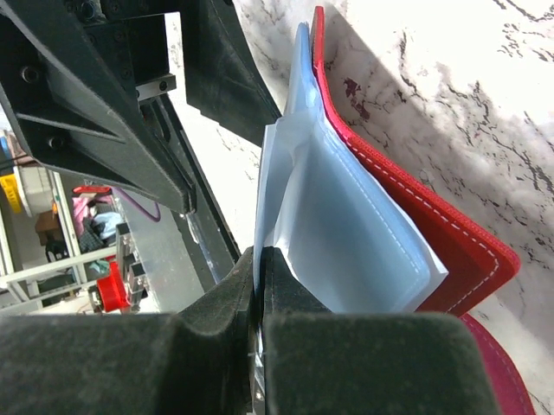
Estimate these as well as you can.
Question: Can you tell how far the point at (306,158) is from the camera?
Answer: About 13.4 cm

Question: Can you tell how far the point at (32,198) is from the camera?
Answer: About 205.1 cm

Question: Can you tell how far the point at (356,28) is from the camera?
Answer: About 16.5 cm

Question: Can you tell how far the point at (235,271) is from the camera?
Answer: About 11.2 cm

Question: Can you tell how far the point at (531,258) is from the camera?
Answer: About 12.6 cm

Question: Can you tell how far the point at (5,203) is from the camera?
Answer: About 199.9 cm

